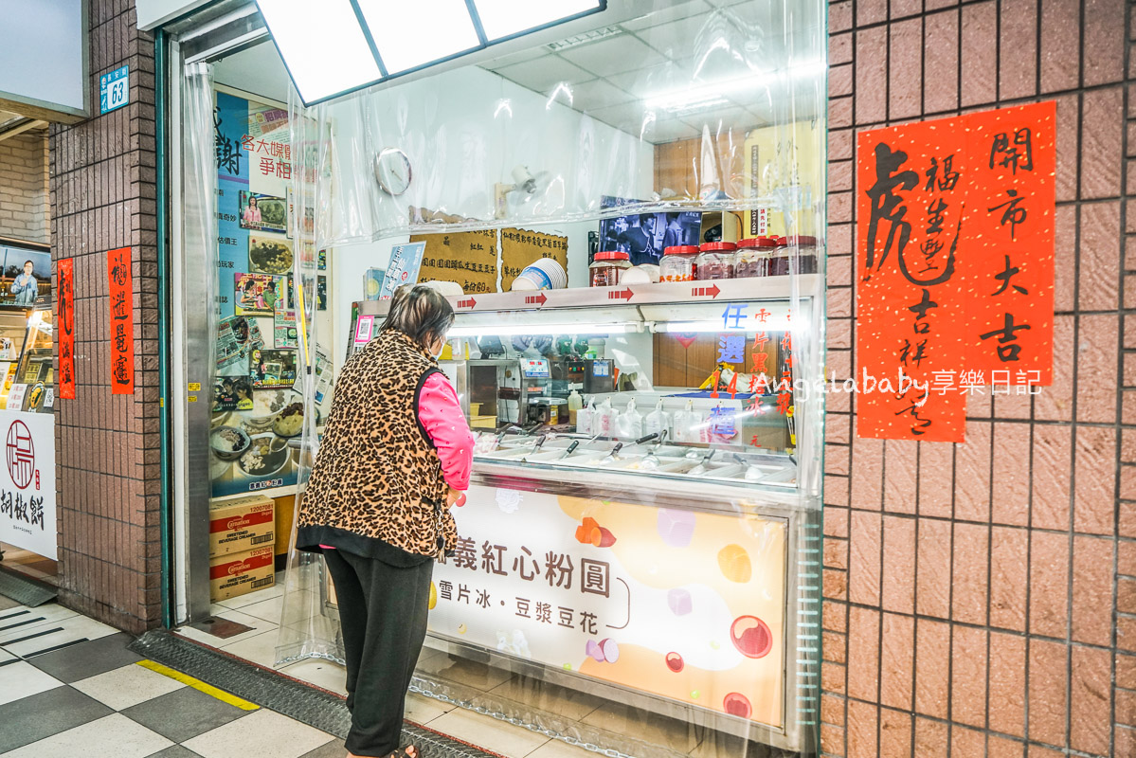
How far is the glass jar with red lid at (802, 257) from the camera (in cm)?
208.0
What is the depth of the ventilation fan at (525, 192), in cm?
272.1
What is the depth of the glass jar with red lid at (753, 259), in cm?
243.8
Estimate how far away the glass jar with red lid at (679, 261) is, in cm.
263.9
